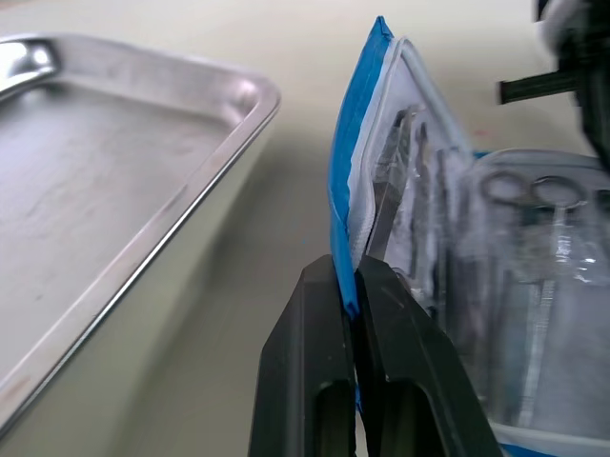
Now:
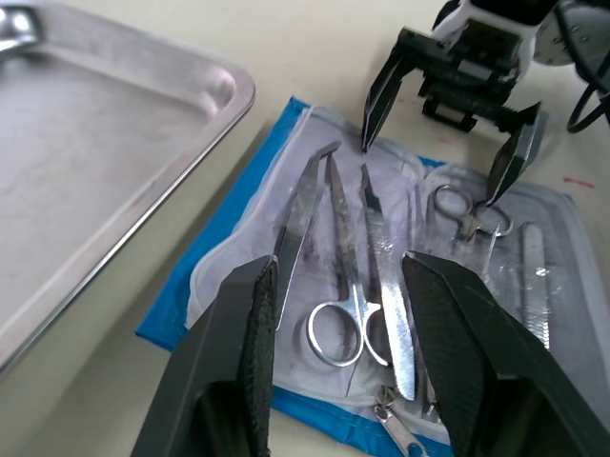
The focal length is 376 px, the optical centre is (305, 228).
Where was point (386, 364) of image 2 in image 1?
hidden
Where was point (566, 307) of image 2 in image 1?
out of view
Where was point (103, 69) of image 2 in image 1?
[121, 93]
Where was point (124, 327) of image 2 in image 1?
[164, 346]
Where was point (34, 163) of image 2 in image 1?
[57, 184]
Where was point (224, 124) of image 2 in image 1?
[252, 126]
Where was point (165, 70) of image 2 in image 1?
[184, 87]
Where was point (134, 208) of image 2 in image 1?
[169, 211]
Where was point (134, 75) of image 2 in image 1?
[153, 95]
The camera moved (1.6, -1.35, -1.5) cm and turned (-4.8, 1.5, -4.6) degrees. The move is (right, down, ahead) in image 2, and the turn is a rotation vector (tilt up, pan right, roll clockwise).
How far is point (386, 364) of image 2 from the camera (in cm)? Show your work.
In image 1: hidden, so can't triangulate
Estimated depth ≈ 14.7 cm
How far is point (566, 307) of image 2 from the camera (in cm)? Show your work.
In image 1: out of view, so can't triangulate
Estimated depth ≈ 17.5 cm
